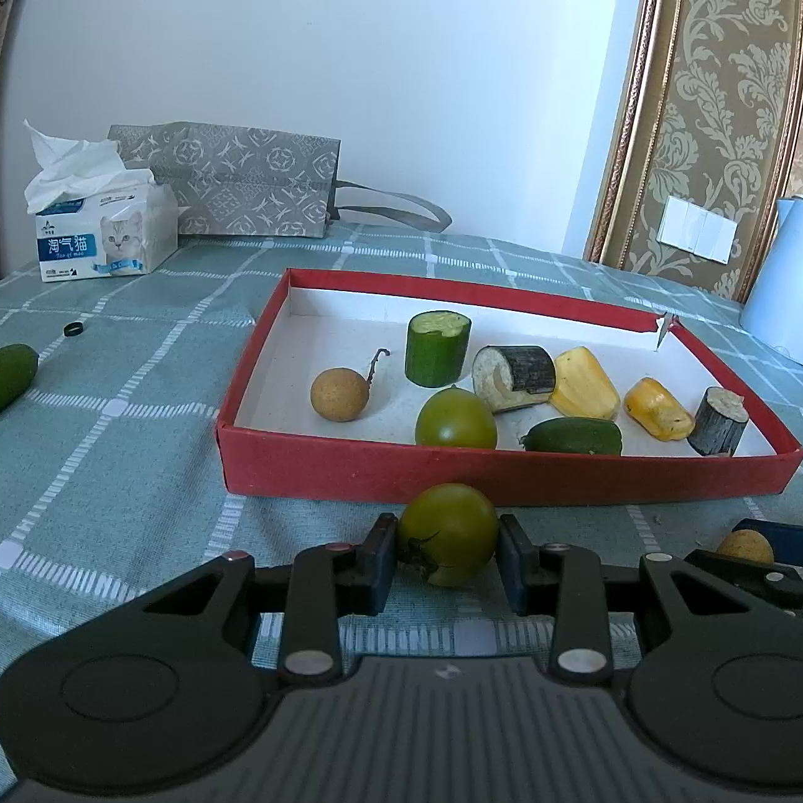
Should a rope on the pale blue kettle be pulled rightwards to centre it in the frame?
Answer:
no
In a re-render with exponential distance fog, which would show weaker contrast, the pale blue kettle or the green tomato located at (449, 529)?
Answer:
the pale blue kettle
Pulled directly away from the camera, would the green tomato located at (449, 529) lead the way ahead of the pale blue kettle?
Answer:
no
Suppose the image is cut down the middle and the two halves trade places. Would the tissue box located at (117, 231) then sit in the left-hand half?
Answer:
no
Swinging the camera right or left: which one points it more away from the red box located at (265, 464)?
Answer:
right
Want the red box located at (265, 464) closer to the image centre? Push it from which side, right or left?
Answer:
left
